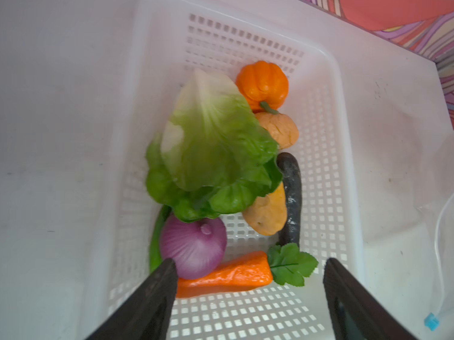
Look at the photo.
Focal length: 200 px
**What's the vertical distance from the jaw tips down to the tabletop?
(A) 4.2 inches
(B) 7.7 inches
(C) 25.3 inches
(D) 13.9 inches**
B

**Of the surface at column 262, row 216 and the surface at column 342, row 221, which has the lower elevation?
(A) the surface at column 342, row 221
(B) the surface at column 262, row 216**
B

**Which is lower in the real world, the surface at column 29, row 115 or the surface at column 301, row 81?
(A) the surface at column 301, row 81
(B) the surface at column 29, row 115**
B

